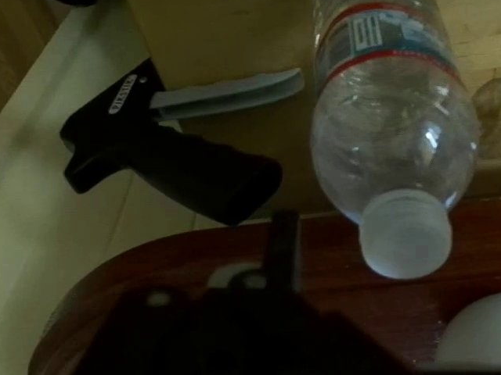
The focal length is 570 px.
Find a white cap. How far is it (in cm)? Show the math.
Pixel: (405, 235)
Endpoints: (358, 234), (452, 234)
Apparent size = 452 - 358 = 94 px
Physical size ≈ 2.8 cm
Distance from the camera = focal length × physical size / apparent size = 570 × 2.8 / 94 = 17.0 cm
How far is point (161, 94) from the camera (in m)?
0.365
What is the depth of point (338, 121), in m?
0.198
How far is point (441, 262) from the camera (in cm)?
17.8
